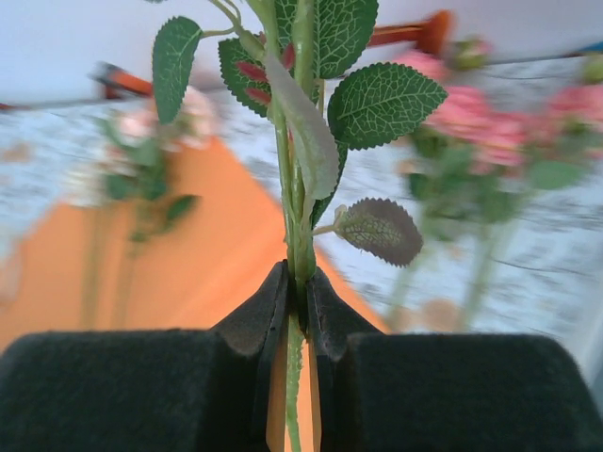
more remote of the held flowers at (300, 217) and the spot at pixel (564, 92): the spot at pixel (564, 92)
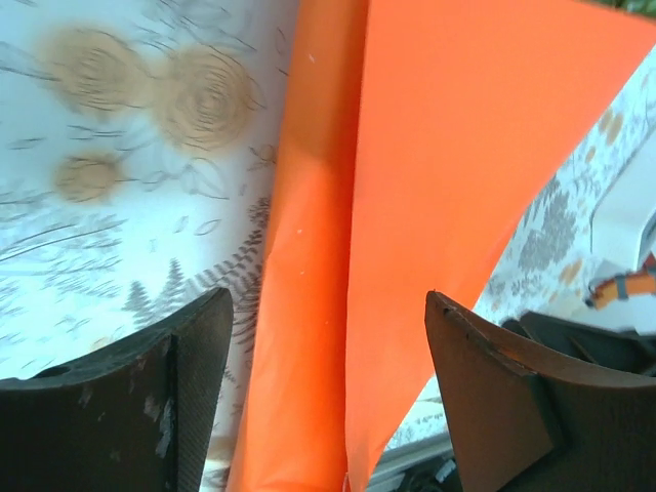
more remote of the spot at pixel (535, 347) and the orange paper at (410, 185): the orange paper at (410, 185)
